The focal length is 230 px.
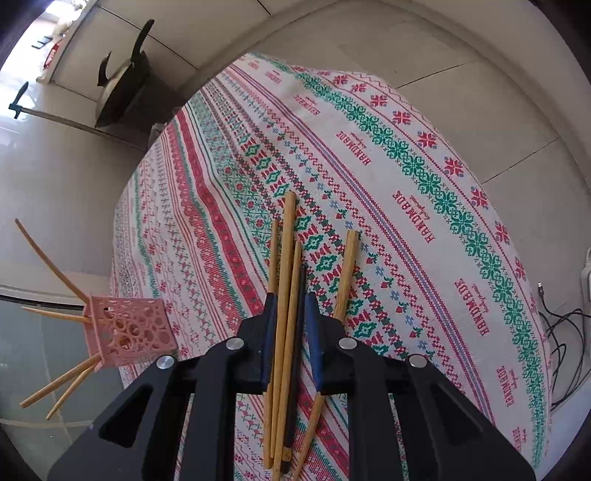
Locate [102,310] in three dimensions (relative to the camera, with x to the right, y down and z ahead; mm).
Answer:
(-196, 68, 167)

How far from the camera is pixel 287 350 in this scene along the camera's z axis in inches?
6.11

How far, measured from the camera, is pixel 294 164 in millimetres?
185

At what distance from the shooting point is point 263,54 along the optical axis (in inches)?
10.26

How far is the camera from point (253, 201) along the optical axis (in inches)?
7.86

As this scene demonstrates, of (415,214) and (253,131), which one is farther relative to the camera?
(253,131)

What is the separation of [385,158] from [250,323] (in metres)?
0.14

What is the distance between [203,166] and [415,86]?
0.51 meters

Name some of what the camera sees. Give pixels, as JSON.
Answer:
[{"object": "power strip", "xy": [587, 285]}]

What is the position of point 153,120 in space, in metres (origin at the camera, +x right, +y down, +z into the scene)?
(-0.523, -0.470, 0.645)

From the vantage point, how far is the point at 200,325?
0.690 ft

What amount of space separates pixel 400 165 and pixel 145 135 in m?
0.96

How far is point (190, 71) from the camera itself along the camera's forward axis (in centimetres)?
72.1

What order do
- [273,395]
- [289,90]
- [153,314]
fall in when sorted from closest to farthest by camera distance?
[273,395] → [289,90] → [153,314]

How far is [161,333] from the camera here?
0.724 feet

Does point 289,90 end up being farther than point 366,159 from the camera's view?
Yes

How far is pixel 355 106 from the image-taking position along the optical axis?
165mm

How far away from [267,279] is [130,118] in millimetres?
845
